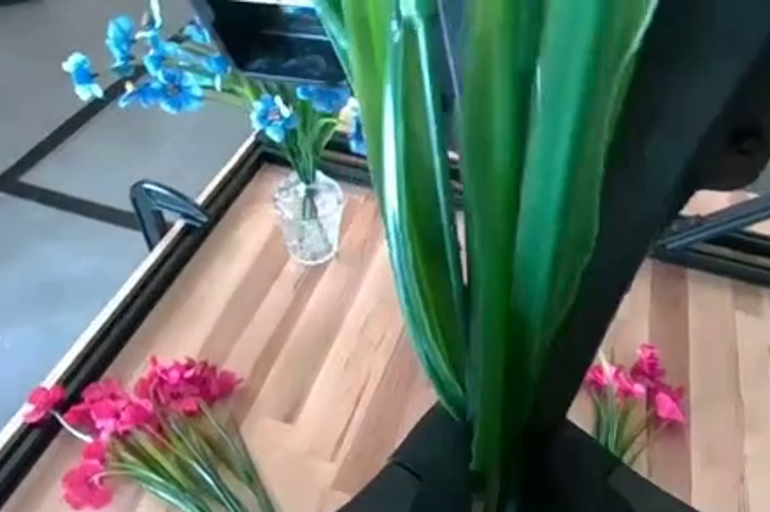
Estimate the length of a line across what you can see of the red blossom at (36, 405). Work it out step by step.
True span ≈ 3.4 cm
Endpoints: (25, 417), (56, 386)
Apparent span = sqrt((56 - 25)^2 + (417 - 386)^2) = 44 px
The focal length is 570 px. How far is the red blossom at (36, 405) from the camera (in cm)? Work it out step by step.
Depth = focal length * true span / apparent span = 570 * 3.4 / 44 = 44.0 cm
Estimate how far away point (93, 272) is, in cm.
167.7
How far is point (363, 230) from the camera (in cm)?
66.7
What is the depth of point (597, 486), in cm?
6.8
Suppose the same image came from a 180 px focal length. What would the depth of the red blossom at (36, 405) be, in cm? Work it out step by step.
Depth = focal length * true span / apparent span = 180 * 3.4 / 44 = 13.9 cm
